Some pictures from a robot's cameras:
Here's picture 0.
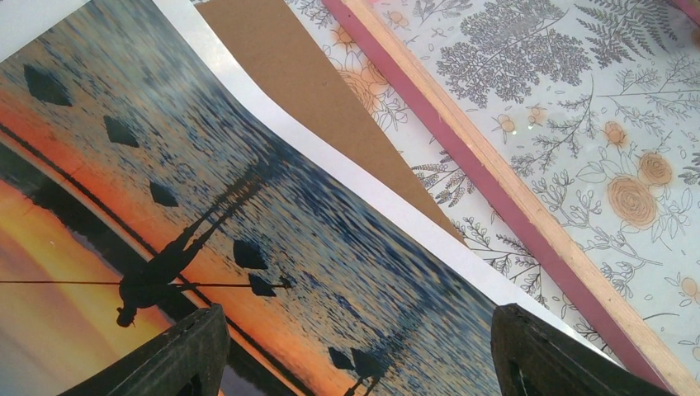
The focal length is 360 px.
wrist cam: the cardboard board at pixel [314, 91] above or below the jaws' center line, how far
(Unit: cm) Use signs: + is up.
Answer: 3.4
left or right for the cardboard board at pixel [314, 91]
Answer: left
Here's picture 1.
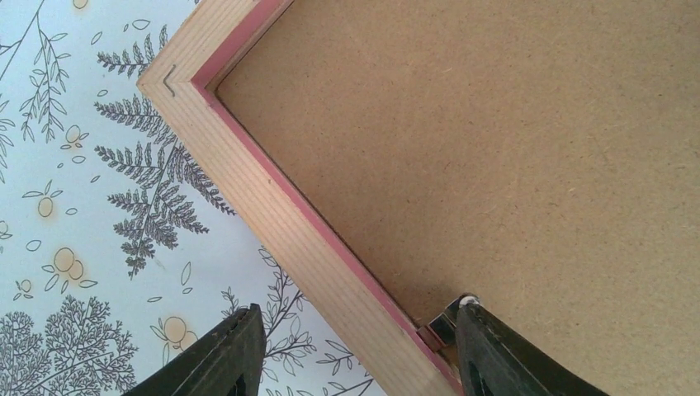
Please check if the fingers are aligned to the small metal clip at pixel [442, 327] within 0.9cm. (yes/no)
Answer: no
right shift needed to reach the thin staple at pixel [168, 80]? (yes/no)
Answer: no
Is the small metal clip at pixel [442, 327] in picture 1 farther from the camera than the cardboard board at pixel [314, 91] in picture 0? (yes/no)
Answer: no
